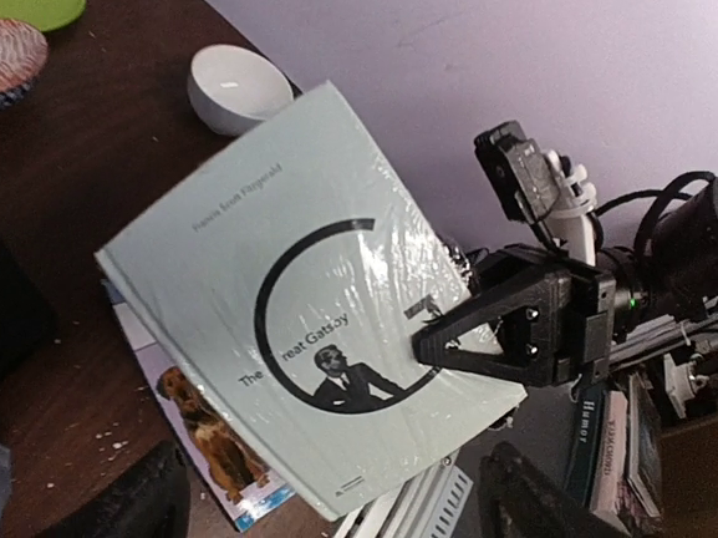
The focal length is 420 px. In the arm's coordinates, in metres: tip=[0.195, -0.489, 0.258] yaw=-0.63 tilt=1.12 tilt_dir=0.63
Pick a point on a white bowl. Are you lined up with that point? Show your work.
White bowl: pixel (238, 89)
Going straight down, the gripper lands at: (163, 480)
Error right in the image ~ -0.012 m, ignoring height (the point only appears right of the landing spot because of the viewpoint)
Error up in the image ~ 0.396 m
Image right, in the arm's axes = (cos(yaw), sin(yaw)) = (cos(-0.63), sin(-0.63)) = (0.808, -0.589)
Image up, in the arm's axes = (-sin(yaw), cos(yaw)) = (0.589, 0.808)
Move = error right * image right + error up * image up = -0.012 * (0.808, -0.589) + 0.396 * (0.589, 0.808) = (0.224, 0.327) m
New position = tip + move = (0.195, -0.489) + (0.224, 0.327) = (0.419, -0.162) m
Length of the move = sqrt(0.224**2 + 0.327**2) = 0.396 m
Lined up (within 0.02 m)? 0.396 >= 0.02, so no
